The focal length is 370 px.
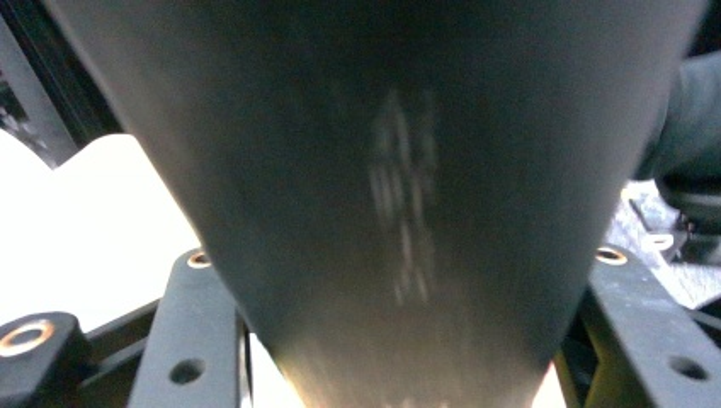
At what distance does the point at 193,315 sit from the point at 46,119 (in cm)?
156.6

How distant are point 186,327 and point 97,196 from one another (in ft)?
1.48

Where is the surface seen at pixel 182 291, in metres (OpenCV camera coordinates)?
(-0.034, 0.017, 0.070)

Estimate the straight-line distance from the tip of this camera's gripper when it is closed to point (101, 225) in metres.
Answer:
0.39

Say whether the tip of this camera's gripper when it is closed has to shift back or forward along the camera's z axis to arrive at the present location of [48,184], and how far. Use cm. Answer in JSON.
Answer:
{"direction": "forward", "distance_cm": 9.8}

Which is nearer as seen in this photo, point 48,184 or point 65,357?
point 65,357

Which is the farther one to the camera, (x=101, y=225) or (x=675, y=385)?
(x=101, y=225)

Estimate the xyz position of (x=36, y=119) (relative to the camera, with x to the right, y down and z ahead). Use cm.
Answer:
(-108.4, -28.2, 122.5)

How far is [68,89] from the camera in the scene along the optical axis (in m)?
1.18

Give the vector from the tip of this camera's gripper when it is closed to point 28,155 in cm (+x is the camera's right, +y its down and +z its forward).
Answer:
(-19.0, -2.8, 8.7)

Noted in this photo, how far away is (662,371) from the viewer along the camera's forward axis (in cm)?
5.2

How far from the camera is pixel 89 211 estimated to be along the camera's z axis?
1.312 ft

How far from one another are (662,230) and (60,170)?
1.56 m

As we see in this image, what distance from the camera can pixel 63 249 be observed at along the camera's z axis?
25.9 centimetres

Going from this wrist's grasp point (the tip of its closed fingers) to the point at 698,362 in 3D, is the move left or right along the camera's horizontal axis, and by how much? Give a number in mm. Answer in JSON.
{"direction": "right", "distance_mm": 39}

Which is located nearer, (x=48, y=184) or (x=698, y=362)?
(x=698, y=362)

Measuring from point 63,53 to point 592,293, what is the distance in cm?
151.9

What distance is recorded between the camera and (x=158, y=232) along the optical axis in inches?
14.48

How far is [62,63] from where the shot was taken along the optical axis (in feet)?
3.75

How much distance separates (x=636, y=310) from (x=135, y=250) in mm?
388

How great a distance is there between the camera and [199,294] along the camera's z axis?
0.07 meters

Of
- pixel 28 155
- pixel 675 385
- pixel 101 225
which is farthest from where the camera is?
pixel 101 225

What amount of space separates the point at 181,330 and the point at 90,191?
468 millimetres

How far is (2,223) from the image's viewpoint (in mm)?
246

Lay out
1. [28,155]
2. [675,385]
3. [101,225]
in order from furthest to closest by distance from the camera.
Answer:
[101,225] → [28,155] → [675,385]

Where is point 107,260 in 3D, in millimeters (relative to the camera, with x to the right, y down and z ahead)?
(-235, 53, 341)

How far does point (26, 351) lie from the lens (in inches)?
2.19
